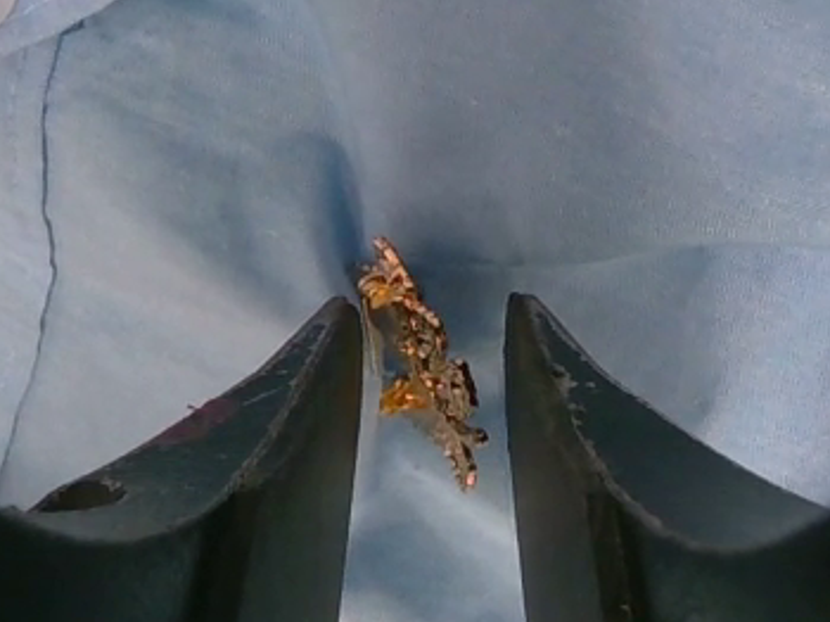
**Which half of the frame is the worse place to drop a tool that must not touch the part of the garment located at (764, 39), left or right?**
right

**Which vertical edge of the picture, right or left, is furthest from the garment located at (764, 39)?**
left

